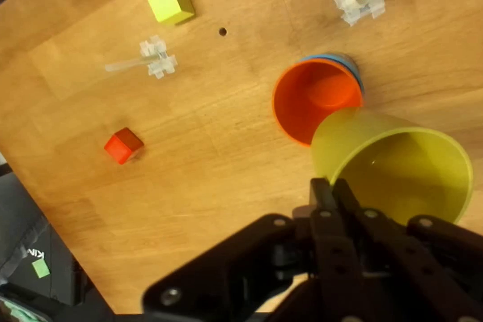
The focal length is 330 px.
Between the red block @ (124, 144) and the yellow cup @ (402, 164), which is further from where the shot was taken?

the red block

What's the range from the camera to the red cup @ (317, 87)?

35.9 centimeters

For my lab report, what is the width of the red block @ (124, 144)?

4.5 centimeters

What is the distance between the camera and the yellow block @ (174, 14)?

36.3 centimeters

